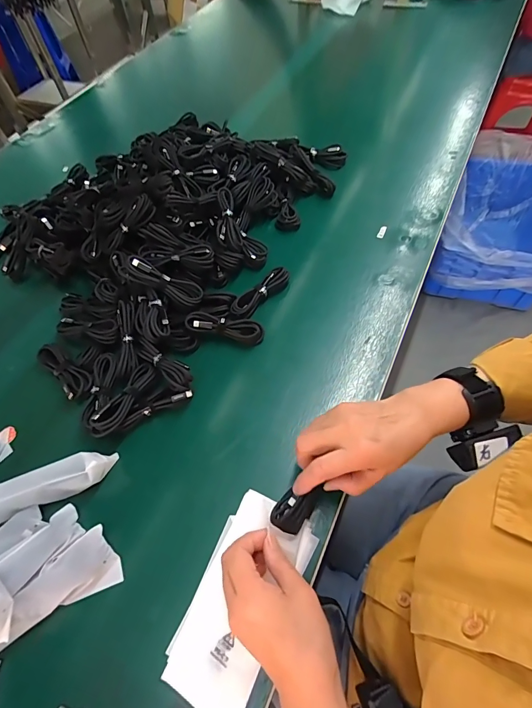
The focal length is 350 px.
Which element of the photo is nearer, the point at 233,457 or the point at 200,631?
the point at 200,631

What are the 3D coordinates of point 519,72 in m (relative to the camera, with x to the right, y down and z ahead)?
(0.936, -1.049, 1.383)

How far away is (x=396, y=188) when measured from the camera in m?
0.657

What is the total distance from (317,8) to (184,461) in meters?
1.393

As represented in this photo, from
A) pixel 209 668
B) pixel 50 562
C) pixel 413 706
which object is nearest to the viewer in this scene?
pixel 413 706

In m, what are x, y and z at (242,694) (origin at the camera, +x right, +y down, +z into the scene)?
(-0.021, 0.291, 0.296)

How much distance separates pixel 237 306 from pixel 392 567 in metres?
0.362

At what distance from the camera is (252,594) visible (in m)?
0.271

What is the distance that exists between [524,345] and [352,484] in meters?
0.229

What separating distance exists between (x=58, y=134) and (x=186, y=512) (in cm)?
223.7

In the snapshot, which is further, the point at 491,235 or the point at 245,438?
the point at 491,235

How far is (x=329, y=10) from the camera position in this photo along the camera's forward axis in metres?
1.094

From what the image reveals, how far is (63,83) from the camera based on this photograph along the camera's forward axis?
207.1cm

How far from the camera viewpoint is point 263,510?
1.184 feet

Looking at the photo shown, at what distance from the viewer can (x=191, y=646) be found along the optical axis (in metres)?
0.314

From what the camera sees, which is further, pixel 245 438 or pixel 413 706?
pixel 245 438

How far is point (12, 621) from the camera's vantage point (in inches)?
12.36

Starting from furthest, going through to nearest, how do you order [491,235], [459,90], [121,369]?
[491,235], [459,90], [121,369]

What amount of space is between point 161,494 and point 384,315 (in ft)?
1.242

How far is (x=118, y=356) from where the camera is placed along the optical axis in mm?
473

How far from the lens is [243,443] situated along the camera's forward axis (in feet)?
1.419

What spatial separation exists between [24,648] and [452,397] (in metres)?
0.477

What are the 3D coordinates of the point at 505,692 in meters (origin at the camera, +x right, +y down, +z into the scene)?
(0.116, 0.165, 0.175)
